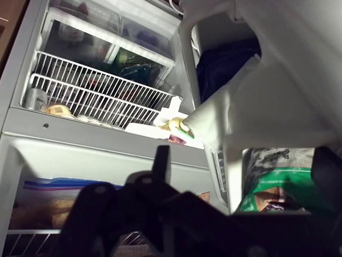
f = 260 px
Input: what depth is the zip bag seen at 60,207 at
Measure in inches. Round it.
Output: Around 27 inches
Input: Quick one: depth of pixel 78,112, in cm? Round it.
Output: Around 107 centimeters
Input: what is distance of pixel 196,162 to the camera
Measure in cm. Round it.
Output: Around 73 centimeters
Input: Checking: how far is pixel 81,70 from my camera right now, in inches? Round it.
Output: Around 42 inches
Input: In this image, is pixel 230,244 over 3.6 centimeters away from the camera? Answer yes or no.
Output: Yes
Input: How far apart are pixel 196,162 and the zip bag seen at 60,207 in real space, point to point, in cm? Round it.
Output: Around 36 centimeters
